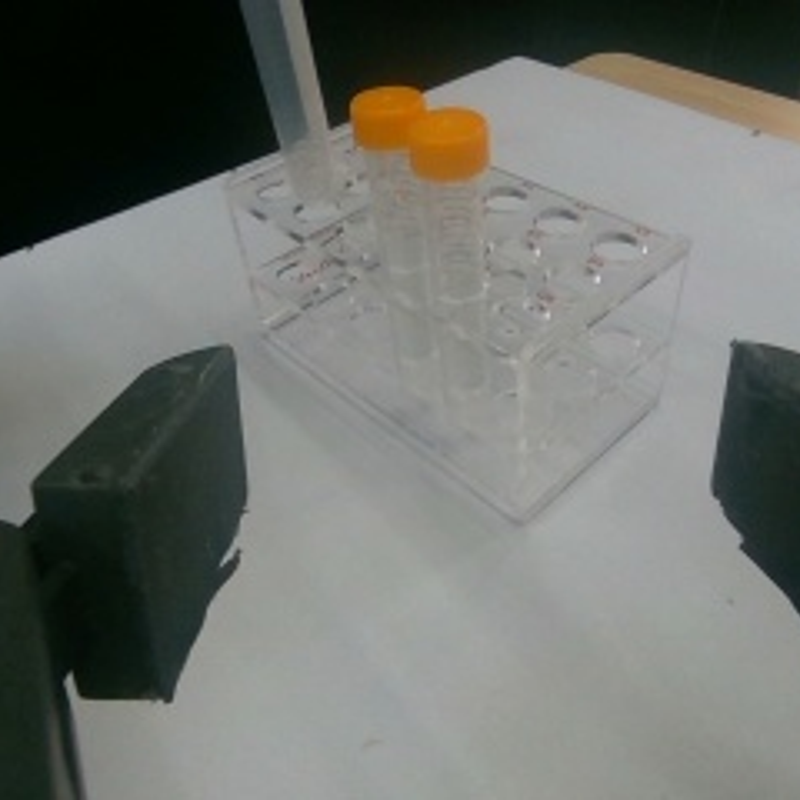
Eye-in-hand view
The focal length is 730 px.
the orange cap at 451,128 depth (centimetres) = 18.4
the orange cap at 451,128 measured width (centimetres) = 1.9
